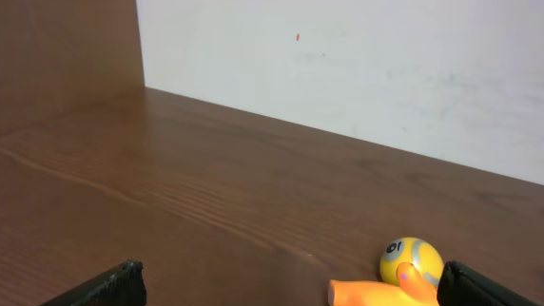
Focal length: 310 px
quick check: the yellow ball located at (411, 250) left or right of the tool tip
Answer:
Right, as far as I can tell.
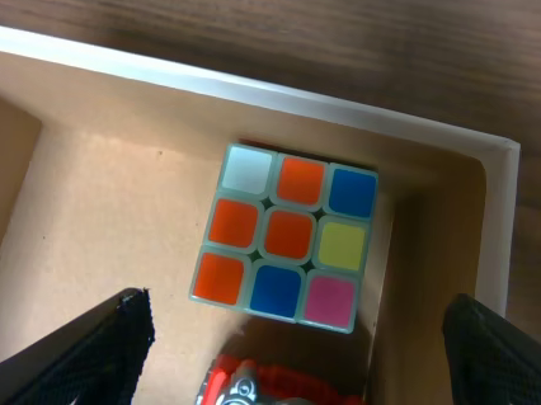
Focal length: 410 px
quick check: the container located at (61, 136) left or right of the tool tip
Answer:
Left, as far as I can tell.
